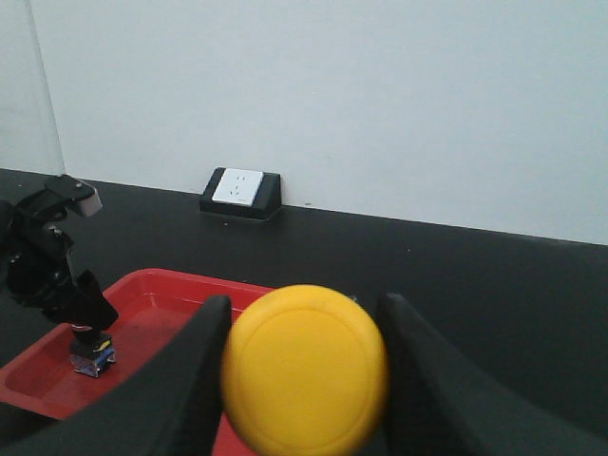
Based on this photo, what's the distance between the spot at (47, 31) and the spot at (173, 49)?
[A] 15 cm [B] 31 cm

B

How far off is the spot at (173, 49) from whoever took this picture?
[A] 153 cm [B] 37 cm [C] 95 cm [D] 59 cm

C

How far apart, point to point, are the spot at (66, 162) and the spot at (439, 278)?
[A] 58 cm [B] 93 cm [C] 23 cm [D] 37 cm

B

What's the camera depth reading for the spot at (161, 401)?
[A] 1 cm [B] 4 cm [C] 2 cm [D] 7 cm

D

